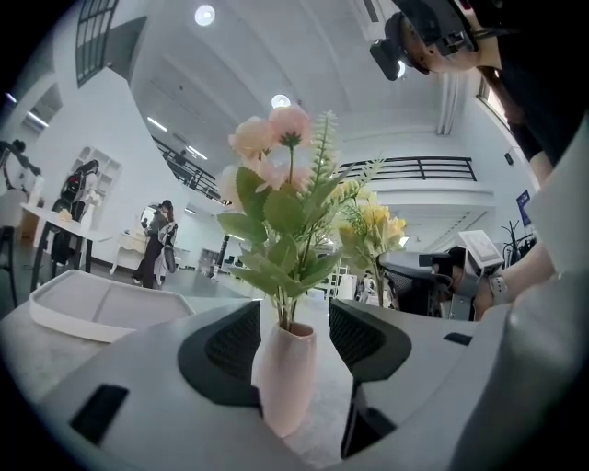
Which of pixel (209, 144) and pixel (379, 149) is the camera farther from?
That's pixel (209, 144).
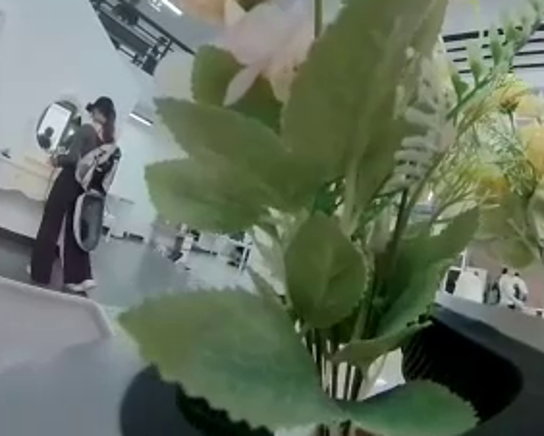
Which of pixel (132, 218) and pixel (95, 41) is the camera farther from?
That's pixel (132, 218).
